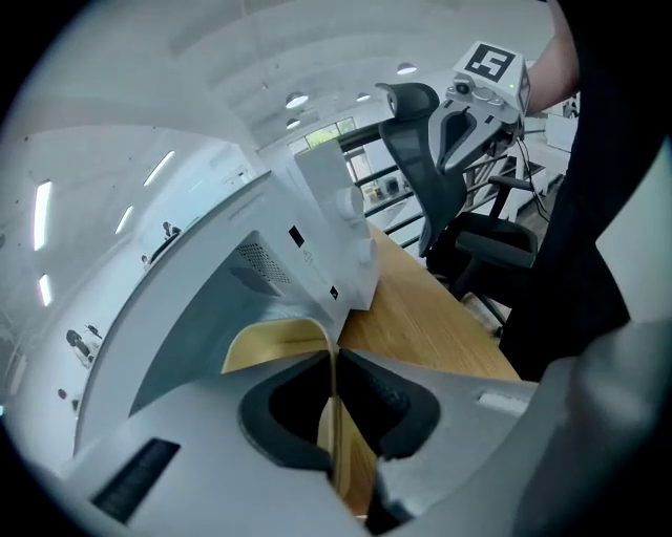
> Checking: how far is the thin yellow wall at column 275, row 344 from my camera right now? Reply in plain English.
The camera is 15.3 cm from the thin yellow wall at column 275, row 344.
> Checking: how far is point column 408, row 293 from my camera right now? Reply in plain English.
The camera is 27.3 cm from point column 408, row 293.
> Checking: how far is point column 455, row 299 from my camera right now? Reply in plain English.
The camera is 22.8 cm from point column 455, row 299.
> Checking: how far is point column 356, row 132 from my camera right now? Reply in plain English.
The camera is 52.8 cm from point column 356, row 132.
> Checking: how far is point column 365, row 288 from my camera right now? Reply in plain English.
The camera is 25.3 cm from point column 365, row 288.
